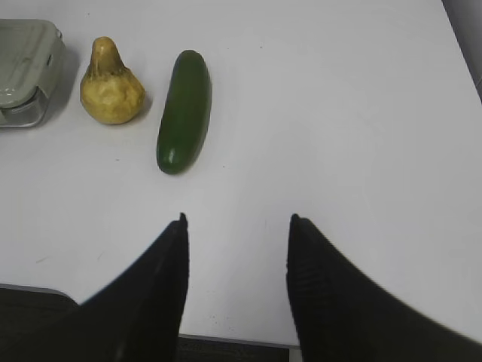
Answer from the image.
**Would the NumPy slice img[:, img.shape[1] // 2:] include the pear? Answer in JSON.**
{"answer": "no"}

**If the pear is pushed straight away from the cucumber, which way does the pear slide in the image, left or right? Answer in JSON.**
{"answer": "left"}

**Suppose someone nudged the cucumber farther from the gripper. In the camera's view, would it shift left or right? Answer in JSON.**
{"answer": "left"}

